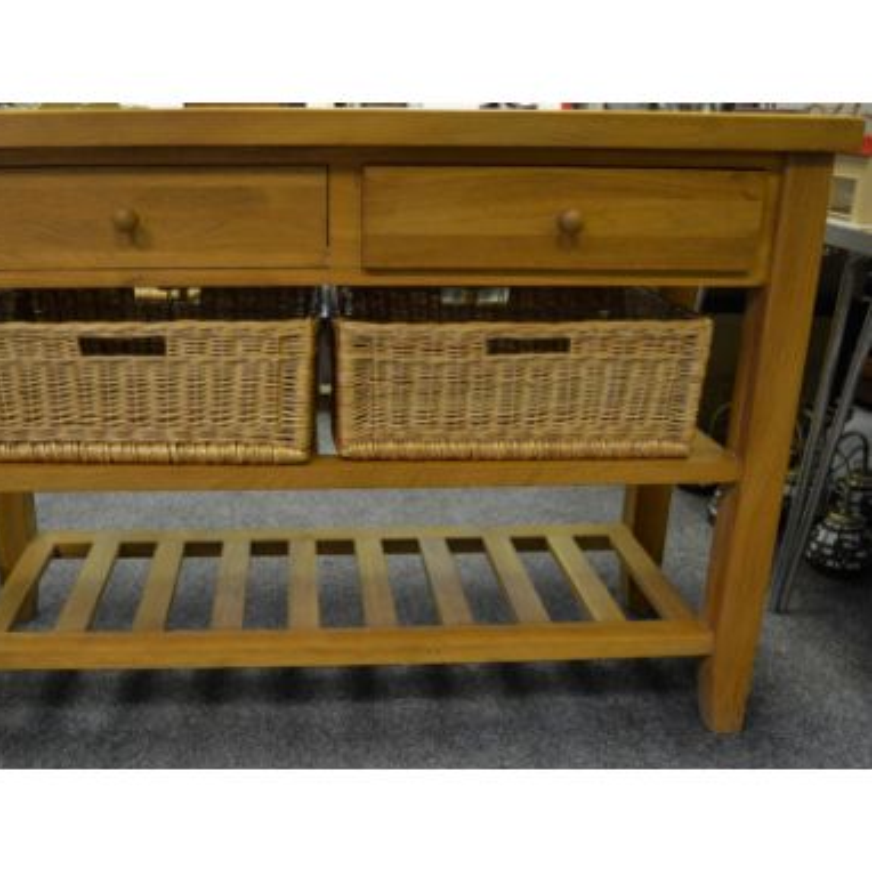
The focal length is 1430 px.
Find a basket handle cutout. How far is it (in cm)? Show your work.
Location: (122, 345)
Endpoints: (78, 345), (165, 348)
Size in pixels = √((165 - 78)² + (348 - 345)²) = 87 px
Physical size ≈ 11.6 cm
Depth = focal length · physical size / size in pixels = 1430 · 11.6 / 87 = 190.7 cm
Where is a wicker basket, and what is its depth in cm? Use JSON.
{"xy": [133, 375], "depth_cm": 165.7}
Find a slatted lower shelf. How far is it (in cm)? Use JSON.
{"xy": [304, 601], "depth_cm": 191.4}
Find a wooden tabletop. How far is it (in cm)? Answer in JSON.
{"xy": [334, 128], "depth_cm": 153.7}
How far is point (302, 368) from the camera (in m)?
1.66
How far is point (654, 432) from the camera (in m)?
1.71
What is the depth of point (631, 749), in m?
1.80
